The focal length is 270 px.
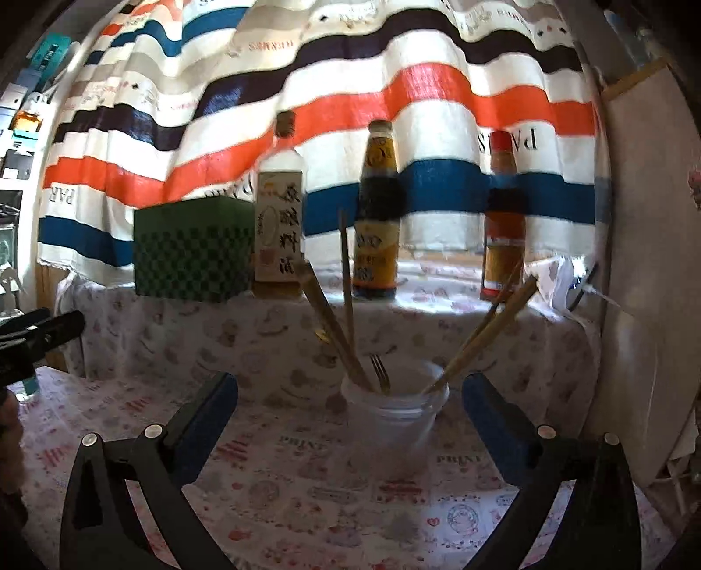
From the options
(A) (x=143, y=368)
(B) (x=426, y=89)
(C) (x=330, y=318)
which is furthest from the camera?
(A) (x=143, y=368)

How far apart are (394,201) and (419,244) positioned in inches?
2.69

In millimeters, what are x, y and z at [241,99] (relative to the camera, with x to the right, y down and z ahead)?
(-178, -319, 325)

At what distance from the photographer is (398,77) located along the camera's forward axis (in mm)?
267

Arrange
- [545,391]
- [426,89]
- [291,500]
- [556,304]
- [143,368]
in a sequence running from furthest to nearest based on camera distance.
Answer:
1. [143,368]
2. [556,304]
3. [545,391]
4. [426,89]
5. [291,500]

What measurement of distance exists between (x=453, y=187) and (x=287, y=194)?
0.198 metres

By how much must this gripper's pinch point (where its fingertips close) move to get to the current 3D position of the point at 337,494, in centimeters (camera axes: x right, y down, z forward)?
(-1.3, 14.3, 6.5)

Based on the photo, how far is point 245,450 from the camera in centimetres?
23.8

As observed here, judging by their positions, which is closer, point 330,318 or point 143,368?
point 330,318

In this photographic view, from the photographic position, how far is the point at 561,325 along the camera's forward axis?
27.1 cm

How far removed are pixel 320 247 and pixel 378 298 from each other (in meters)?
0.113

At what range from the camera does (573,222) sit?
0.911 ft

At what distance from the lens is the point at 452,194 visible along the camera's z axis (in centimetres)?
27.1

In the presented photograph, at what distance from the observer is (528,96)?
24.2 centimetres

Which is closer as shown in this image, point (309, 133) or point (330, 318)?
point (330, 318)

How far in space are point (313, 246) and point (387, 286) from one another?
12.0 cm

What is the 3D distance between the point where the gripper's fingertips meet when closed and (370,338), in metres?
0.181

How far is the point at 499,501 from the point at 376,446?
0.447 feet

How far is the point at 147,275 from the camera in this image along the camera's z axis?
1.009 feet

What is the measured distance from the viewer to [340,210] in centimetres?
33.0

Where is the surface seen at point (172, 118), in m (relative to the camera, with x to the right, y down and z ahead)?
(-0.369, -0.369, 0.374)

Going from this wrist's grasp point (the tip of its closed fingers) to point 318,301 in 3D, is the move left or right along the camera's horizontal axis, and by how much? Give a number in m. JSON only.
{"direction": "left", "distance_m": 0.019}

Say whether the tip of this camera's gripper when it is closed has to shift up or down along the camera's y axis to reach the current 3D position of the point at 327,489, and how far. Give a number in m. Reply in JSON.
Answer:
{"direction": "down", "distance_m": 0.141}

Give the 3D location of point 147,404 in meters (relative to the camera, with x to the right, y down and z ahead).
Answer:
(-0.285, 0.153, 0.275)

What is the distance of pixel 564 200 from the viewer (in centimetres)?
26.8

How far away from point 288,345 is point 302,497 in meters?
0.181

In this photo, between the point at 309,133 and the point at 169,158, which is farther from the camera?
the point at 169,158
